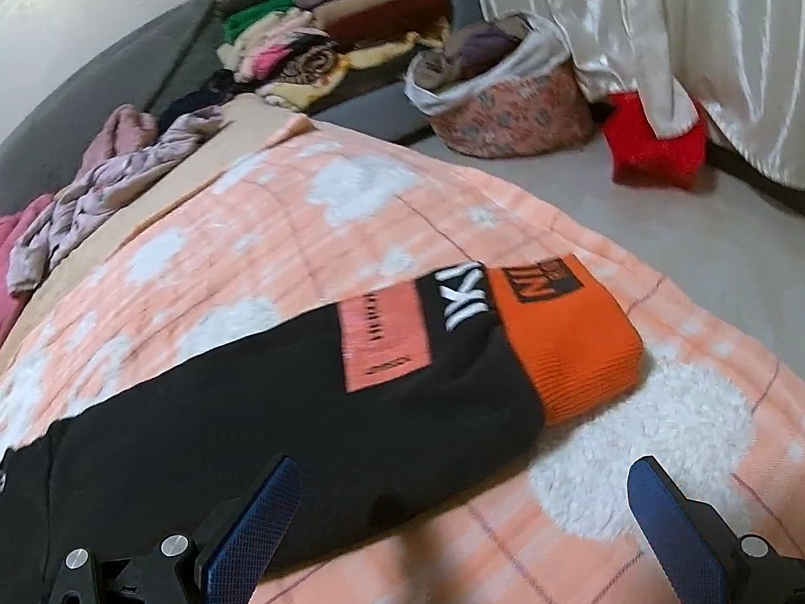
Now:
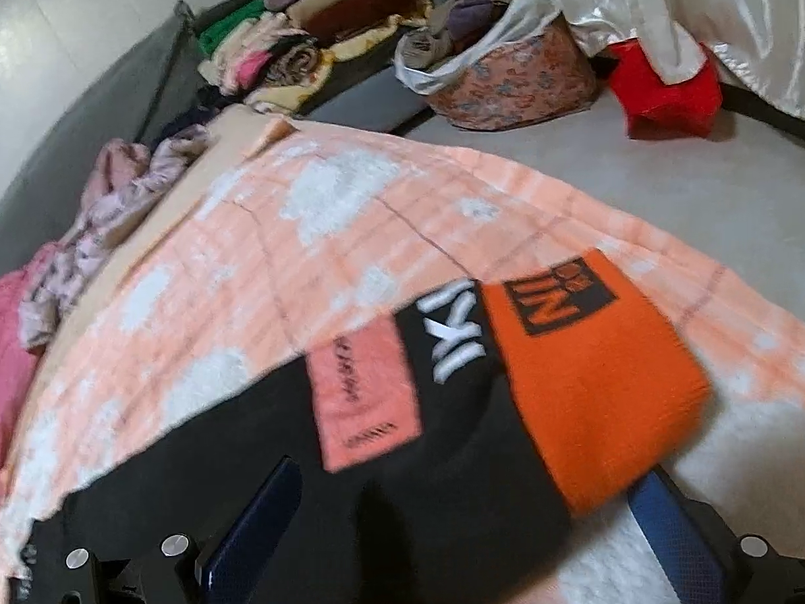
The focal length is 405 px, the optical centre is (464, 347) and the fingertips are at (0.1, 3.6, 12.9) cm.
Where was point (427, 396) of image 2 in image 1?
[438, 339]
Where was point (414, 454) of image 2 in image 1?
[422, 379]
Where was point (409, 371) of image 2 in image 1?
[424, 321]
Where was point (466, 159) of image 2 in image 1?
[474, 178]
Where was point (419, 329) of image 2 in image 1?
[435, 292]
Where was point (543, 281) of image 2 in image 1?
[531, 270]
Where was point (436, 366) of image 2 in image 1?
[447, 319]
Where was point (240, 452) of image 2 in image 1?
[268, 375]
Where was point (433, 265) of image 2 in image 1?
[446, 252]
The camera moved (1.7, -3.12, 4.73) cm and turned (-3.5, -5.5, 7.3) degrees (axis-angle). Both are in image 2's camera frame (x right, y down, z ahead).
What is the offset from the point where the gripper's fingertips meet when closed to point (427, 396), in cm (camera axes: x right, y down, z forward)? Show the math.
In image 1: (438, 339)
Lens distortion: small
With the camera's turn undone = (438, 339) rotated by (3.5, 5.5, -7.3) degrees = (474, 315)
Parallax in y = 315 - 396 = -81 px
Pixels from centre = 315 - 347 = -32 px
Depth = (focal length · move down - pixels from centre · move ahead) / parallax = (405 · (-3.12) - (-32) · 4.73) / (-81) = (-1263.6 - (-151.36)) / (-81) = -1112.24 / (-81) = 13.7 cm
Right of the camera = (x - centre x) · depth / focal length = (427 - 464) · 13.7 / 405 = -1.3 cm
Down from the camera = (y - centre y) · depth / focal length = (396 - 347) · 13.7 / 405 = 1.7 cm
Offset = (right, down, depth) - fingertips = (-1.3, 1.7, 13.7) - (0.1, 3.6, 12.9) = (-1.4, -1.9, 0.8) cm
If I closed now, would that point be between the fingertips? maybe
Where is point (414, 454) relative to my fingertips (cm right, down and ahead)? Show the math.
In image 1: (422, 379)
Lens distortion: small
With the camera's turn undone = (422, 379) rotated by (3.5, 5.5, -7.3) degrees = (464, 357)
Parallax in y = 357 - 454 = -97 px
Pixels from centre = 357 - 347 = 10 px
Depth = (focal length · move down - pixels from centre · move ahead) / parallax = (405 · (-3.12) - 10 · 4.73) / (-97) = (-1263.6 - 47.3) / (-97) = -1310.9 / (-97) = 13.5 cm
Right of the camera = (x - centre x) · depth / focal length = (414 - 464) · 13.5 / 405 = -1.7 cm
Down from the camera = (y - centre y) · depth / focal length = (454 - 347) · 13.5 / 405 = 3.6 cm
Offset = (right, down, depth) - fingertips = (-1.7, 3.6, 13.5) - (0.1, 3.6, 12.9) = (-1.8, 0.0, 0.6) cm
If I closed now, would that point be between the fingertips? maybe
